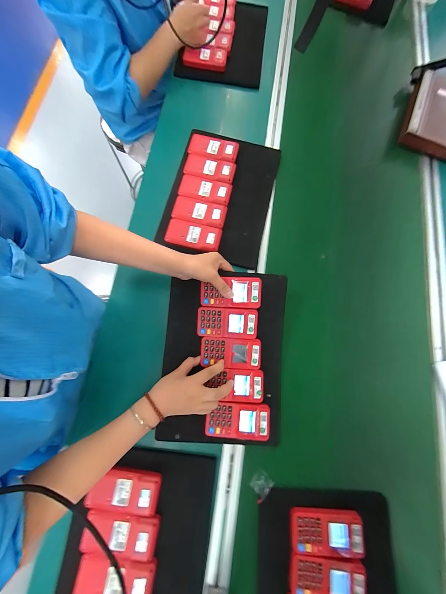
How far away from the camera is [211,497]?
1.404ft

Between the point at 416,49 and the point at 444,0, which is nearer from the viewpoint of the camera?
the point at 444,0

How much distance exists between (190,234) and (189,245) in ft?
0.086

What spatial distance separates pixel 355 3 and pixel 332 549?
1.412 metres

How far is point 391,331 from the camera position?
49.5cm

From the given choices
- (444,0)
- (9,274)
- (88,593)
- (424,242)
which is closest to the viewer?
(9,274)

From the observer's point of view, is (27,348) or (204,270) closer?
(27,348)

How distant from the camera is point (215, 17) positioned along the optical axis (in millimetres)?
630

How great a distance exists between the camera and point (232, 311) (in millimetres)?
433

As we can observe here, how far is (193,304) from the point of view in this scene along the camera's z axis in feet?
1.500

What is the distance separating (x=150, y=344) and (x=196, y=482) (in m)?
0.312

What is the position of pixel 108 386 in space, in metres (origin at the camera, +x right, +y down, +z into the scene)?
(-0.230, 0.180, 0.422)

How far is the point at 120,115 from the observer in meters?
0.607

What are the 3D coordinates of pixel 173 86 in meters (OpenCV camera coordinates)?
(-0.158, -0.665, 0.665)

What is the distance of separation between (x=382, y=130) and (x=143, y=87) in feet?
2.448

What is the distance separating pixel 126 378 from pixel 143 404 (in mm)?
104

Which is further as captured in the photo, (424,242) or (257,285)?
(424,242)

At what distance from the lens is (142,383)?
43.9cm

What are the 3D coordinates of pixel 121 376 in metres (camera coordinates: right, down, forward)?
(-0.210, 0.164, 0.438)

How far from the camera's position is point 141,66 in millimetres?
644

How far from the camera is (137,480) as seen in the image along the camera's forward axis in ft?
1.233

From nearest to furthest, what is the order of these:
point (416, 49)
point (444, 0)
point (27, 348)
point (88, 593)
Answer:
1. point (27, 348)
2. point (88, 593)
3. point (444, 0)
4. point (416, 49)

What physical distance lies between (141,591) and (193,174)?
31.42 inches
